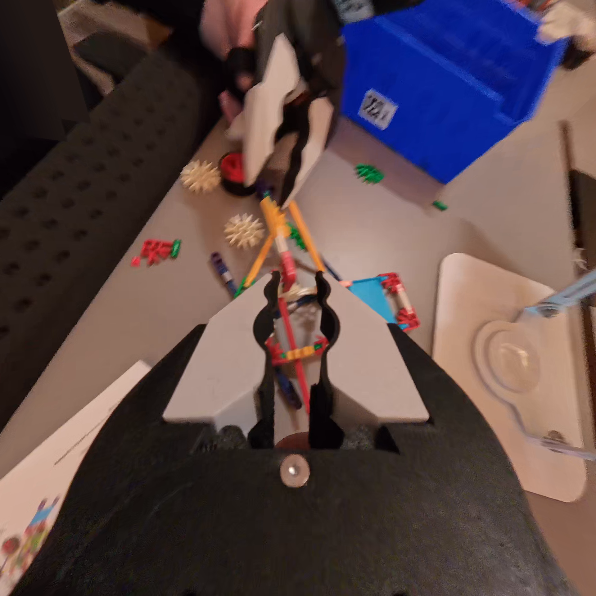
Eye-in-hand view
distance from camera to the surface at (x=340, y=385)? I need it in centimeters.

Approximately 7.1cm.

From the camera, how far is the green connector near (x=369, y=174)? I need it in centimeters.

That's 31.0cm.

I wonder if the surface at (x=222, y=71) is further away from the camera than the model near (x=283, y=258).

yes

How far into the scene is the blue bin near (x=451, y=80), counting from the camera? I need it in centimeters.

Roughly 24.8cm.

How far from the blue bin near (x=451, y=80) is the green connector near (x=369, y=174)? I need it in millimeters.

Close to 108mm.

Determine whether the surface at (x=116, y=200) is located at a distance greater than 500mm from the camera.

no

